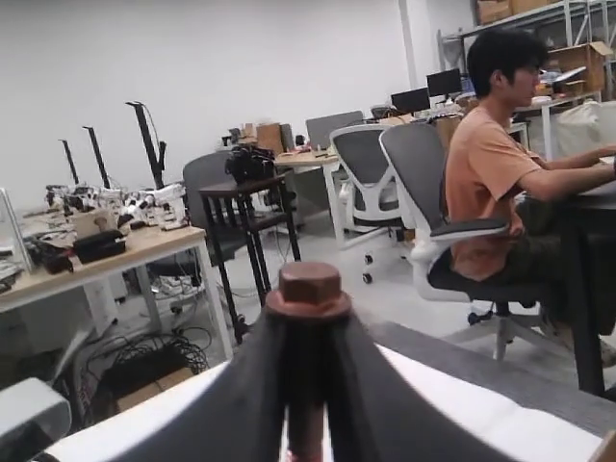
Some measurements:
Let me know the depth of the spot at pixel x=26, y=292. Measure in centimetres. 155.6 centimetres
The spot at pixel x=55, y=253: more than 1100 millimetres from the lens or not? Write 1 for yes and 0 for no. 1
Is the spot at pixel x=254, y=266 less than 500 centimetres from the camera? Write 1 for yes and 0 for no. 1
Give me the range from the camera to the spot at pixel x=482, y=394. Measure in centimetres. 58.5 centimetres
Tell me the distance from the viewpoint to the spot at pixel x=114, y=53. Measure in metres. 4.623 metres
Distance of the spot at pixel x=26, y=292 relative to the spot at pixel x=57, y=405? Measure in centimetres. 159.6 centimetres
